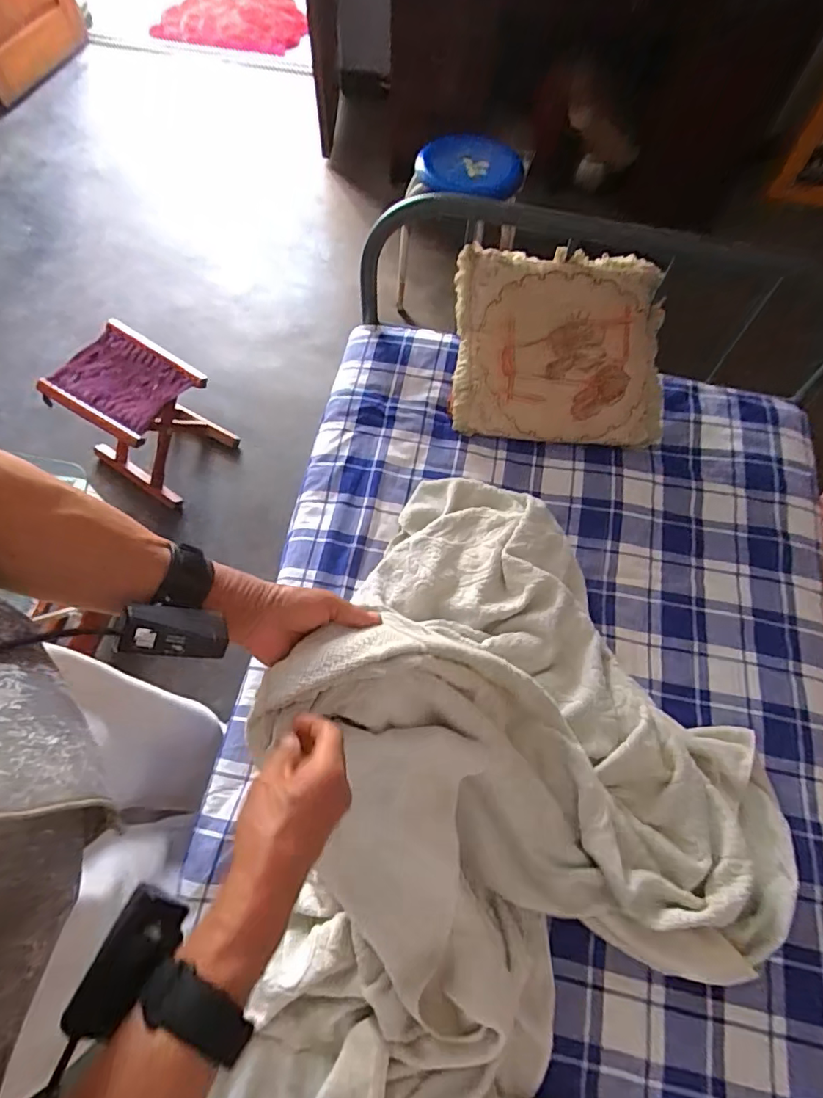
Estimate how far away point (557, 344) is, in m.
0.903
